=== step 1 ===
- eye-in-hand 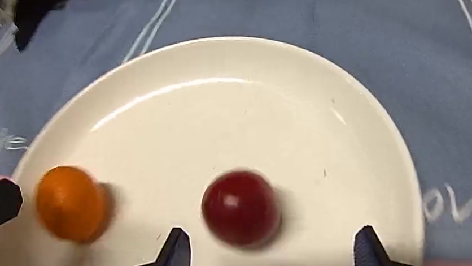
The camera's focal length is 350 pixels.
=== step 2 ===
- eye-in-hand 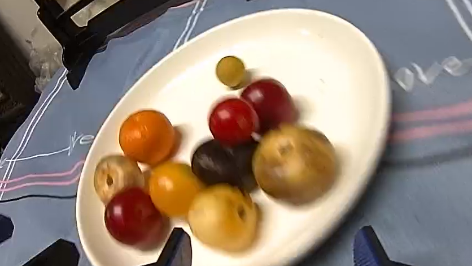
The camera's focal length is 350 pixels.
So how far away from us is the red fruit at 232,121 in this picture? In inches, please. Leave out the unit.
7.9
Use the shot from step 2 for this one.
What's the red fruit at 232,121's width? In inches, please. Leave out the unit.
1.2
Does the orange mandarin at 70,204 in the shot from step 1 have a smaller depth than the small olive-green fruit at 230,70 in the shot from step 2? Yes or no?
yes
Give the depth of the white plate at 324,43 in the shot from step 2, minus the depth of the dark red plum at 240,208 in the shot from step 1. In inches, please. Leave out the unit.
4.2
